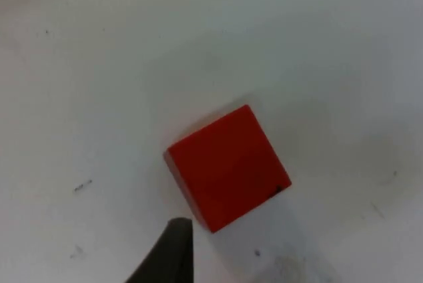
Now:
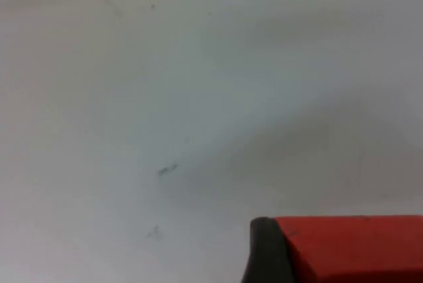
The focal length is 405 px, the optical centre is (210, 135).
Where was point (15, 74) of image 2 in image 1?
out of view
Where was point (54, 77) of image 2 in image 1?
out of view
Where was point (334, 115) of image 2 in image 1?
[239, 100]
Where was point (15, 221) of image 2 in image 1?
out of view
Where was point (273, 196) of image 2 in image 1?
hidden
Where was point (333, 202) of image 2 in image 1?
hidden
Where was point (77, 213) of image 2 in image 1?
out of view
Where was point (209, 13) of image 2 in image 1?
[100, 23]
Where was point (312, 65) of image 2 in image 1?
[210, 57]
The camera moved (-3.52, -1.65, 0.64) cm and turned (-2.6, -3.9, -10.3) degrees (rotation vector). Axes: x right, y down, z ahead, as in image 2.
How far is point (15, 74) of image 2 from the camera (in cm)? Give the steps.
Same point in image 1: out of view, so can't triangulate
Estimated depth: about 22.4 cm
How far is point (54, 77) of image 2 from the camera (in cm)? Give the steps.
Same point in image 1: out of view, so can't triangulate
Estimated depth: about 22.7 cm
